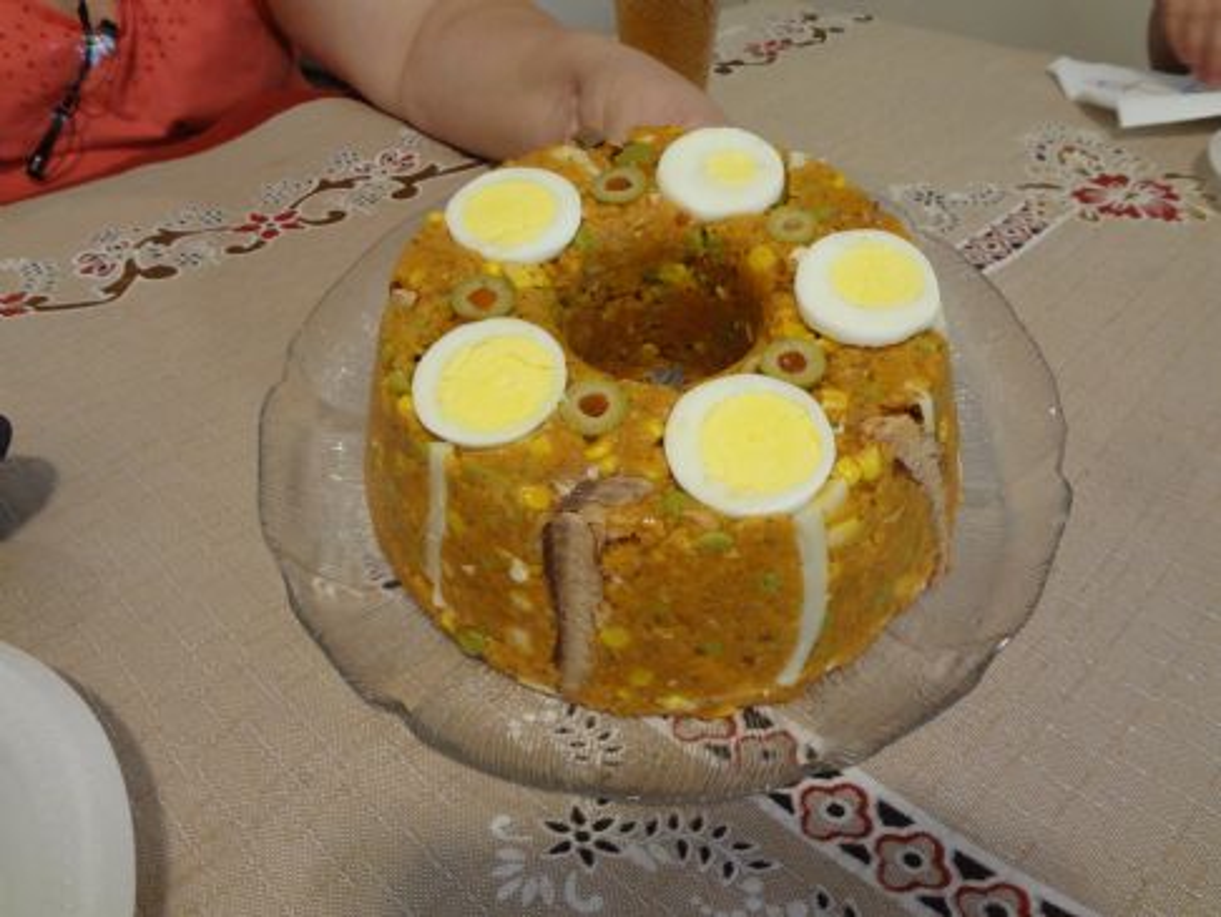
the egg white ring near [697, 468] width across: 4.9 cm
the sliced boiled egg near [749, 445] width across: 4.9 cm
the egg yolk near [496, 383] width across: 3.7 cm
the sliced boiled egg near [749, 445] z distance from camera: 46.9 cm
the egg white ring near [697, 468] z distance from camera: 46.7 cm
